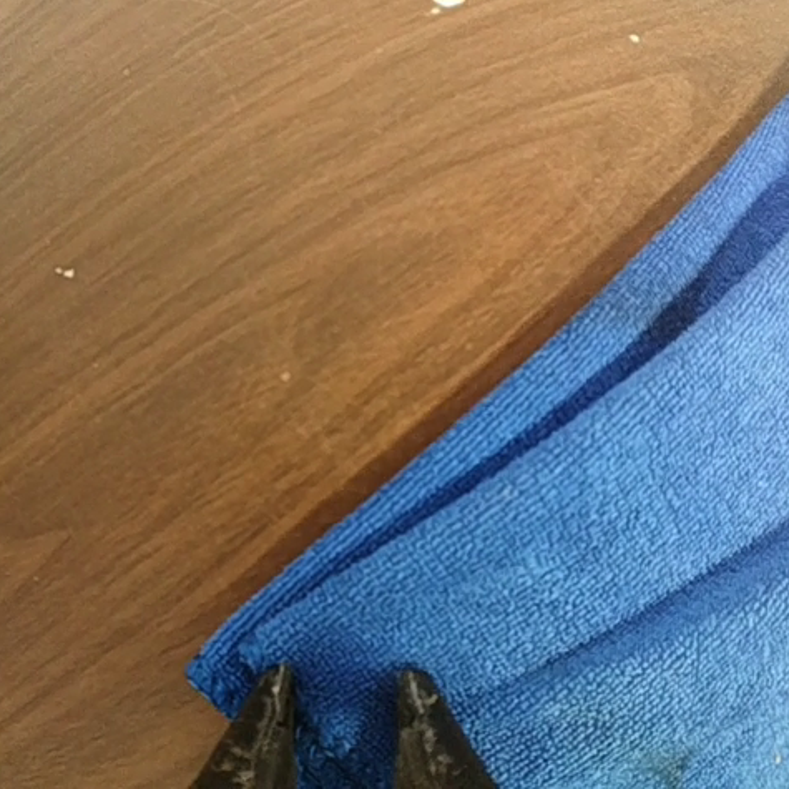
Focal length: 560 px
The off-center distance of the blue towel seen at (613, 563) from the gripper centerline is 0.048 m to the right.
The gripper's remaining advance to be level with the blue towel is 0.007 m.
Going by the hand-eye camera, the hand must shift toward the blue towel up.
